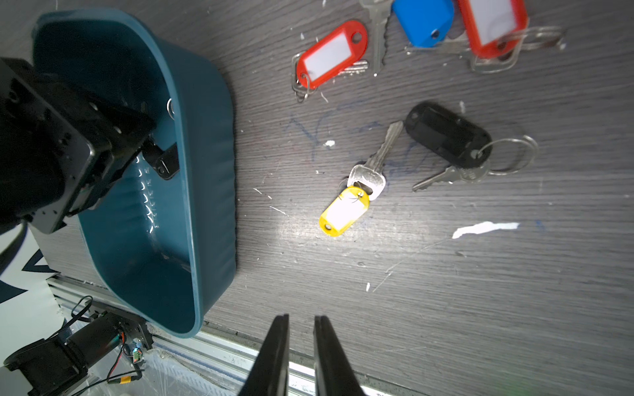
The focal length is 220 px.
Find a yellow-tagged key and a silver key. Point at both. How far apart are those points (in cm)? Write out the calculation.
Yellow-tagged key: at (348, 207), depth ≈ 16.8 cm
Silver key: at (366, 174), depth ≈ 15.9 cm
Gap in the image plane ≈ 2.5 cm
Depth gap = 16.8 - 15.9 = 0.9 cm
Straight-line distance = sqrt(gap in the image plane^2 + depth gap^2) = sqrt(2.5^2 + 0.9^2) = 2.7 cm
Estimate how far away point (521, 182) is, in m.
0.126
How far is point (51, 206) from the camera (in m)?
0.138
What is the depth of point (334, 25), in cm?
14.2
